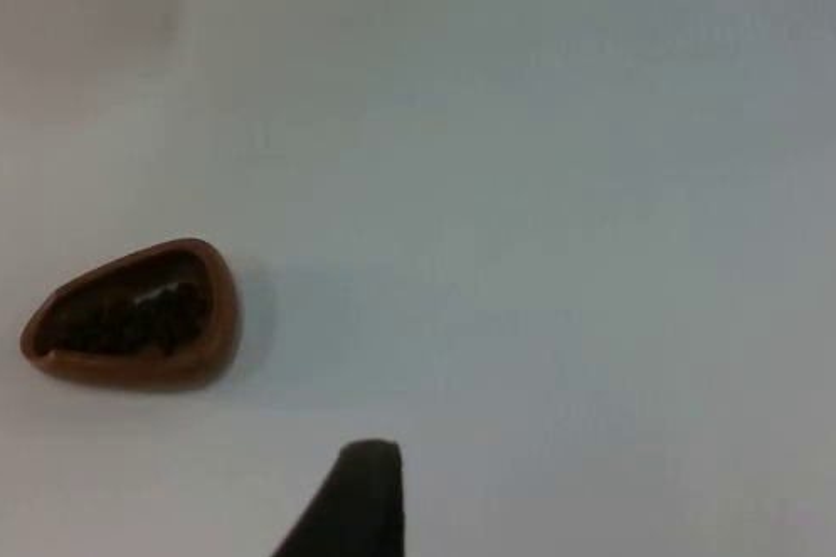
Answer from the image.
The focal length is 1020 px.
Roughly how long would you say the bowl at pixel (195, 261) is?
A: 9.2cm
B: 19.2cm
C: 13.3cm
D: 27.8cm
A
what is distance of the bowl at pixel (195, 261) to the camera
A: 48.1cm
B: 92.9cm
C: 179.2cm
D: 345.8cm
A
